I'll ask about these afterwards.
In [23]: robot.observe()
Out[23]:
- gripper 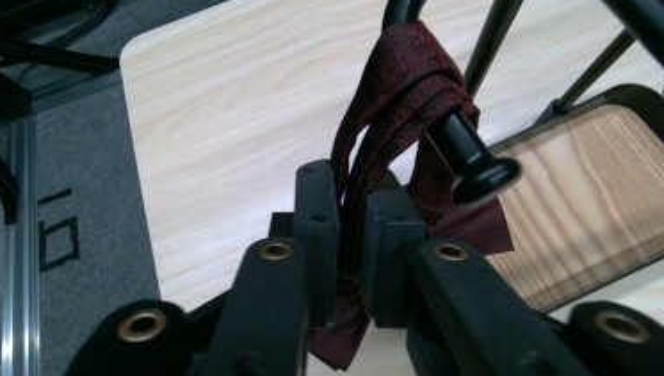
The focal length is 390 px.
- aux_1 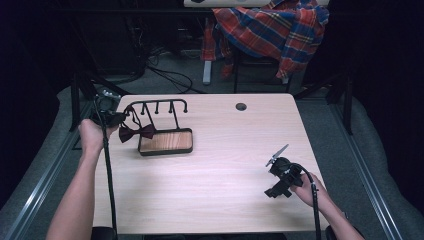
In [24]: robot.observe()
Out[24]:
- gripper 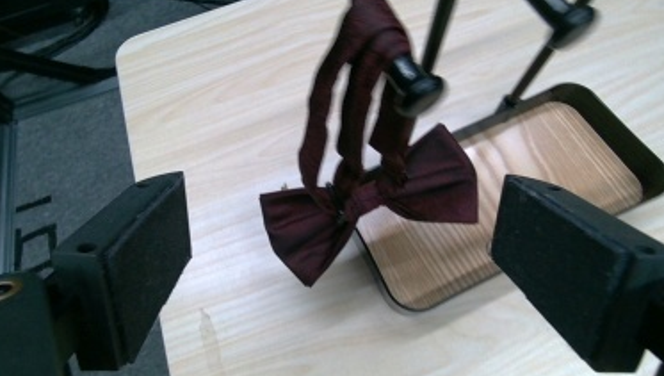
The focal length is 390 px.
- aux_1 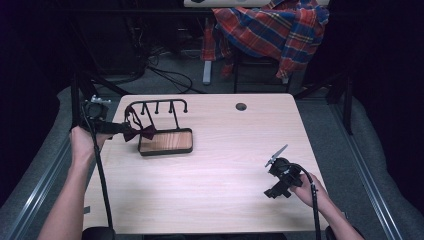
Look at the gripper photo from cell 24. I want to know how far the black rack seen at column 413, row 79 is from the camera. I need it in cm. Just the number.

10.0

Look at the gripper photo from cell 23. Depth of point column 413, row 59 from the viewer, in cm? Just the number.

7.7

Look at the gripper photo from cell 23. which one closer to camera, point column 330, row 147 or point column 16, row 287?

point column 330, row 147

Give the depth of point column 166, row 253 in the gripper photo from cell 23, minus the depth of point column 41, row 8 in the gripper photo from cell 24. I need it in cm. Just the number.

-94.1

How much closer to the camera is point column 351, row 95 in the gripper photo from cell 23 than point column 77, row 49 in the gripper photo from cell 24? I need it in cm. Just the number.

95.5

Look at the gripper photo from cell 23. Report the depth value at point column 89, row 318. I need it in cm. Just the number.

90.4

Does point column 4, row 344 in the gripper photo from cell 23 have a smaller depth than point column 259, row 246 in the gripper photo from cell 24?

nope

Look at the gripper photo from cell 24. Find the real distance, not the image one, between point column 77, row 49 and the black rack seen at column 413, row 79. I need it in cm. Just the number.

152.1

